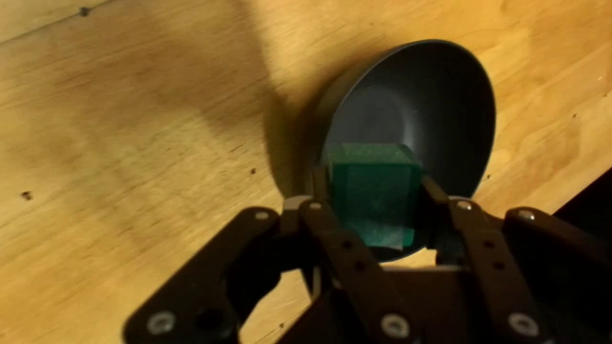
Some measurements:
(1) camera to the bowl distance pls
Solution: The depth is 10.4 in.
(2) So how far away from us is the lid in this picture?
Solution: I can't tell, because I don't see any lid.
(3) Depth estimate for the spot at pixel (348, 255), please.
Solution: 3.6 in, roughly.
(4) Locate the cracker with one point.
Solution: I can't tell, because I don't see any cracker.
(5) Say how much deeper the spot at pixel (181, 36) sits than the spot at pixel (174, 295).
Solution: Roughly 5.1 in farther from the camera.
